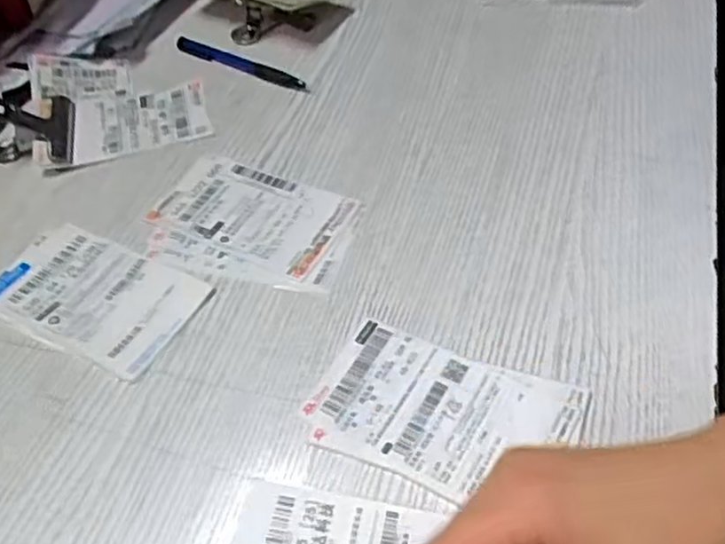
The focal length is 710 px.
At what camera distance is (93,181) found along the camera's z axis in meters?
0.51

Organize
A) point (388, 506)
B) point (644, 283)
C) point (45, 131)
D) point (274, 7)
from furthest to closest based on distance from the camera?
point (274, 7), point (45, 131), point (644, 283), point (388, 506)

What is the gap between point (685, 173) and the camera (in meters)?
0.48

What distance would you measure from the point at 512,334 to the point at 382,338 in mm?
73

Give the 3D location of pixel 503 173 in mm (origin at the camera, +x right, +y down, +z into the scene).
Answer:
(96, -67, 486)

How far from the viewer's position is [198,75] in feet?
1.92

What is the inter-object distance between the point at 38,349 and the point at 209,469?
13.9 cm

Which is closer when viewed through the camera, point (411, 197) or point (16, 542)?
point (16, 542)

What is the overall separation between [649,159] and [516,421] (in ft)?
0.75

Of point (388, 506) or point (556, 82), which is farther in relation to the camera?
point (556, 82)

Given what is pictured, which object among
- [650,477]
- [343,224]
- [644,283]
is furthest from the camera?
[343,224]

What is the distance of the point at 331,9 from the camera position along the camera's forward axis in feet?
2.03

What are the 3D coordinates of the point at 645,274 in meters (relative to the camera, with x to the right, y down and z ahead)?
(0.167, 0.002, 0.423)

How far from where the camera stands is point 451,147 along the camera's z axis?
506mm

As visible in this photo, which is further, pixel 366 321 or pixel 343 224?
pixel 343 224

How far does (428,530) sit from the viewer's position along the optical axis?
0.33m

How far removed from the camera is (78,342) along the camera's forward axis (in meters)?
0.42

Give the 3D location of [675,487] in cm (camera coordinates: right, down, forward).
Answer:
(10.4, 7.1, 23.6)

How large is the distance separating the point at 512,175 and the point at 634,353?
15.4 centimetres

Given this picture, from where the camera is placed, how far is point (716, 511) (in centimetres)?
23.3

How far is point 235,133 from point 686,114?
32.9 cm

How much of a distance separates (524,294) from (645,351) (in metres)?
0.07

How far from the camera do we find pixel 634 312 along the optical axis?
1.333 ft
